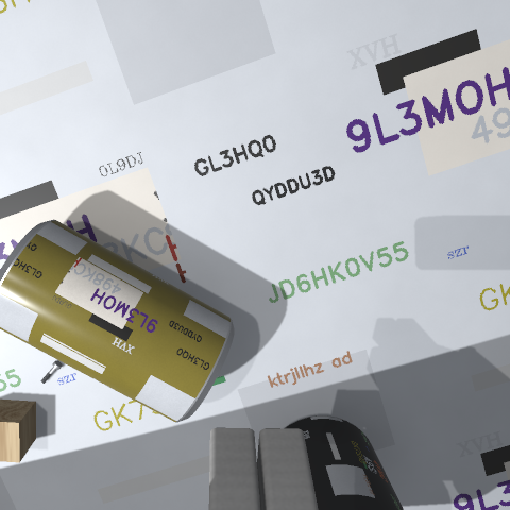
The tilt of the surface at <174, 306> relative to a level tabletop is 63 degrees.
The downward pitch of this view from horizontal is 78 degrees.
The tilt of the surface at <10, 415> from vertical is 0 degrees.
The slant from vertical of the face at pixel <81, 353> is 69 degrees.
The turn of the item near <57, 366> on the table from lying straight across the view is 48 degrees.
